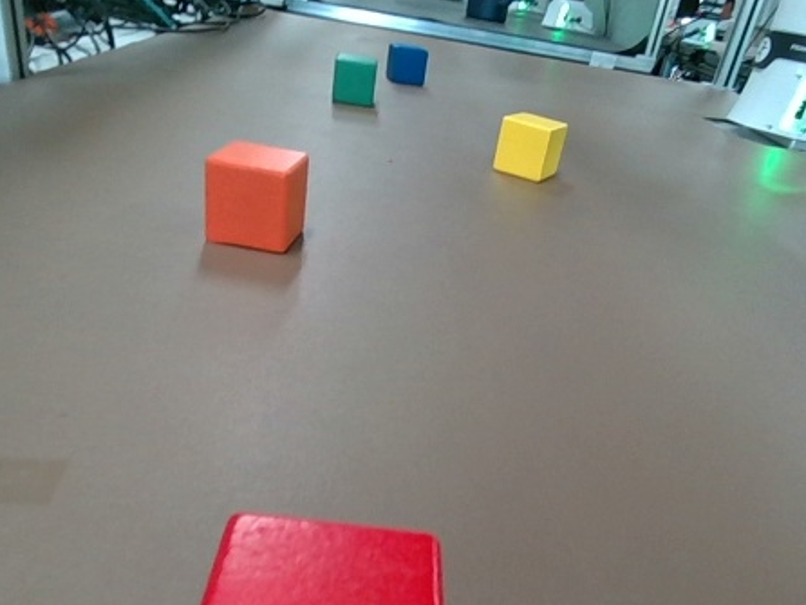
If the yellow cube at (530, 145) were pushed to the right in the image, would it end up nearer the photo's centre?
Answer: no
Advising a photographer using on-camera flash on two matching objects: which risks being underexposed, the blue block at (405, 58) or the yellow cube at (530, 145)?
Answer: the blue block
Stretching a string straight from the camera to each, which of the blue block at (405, 58) or the yellow cube at (530, 145) needs more string?
Answer: the blue block
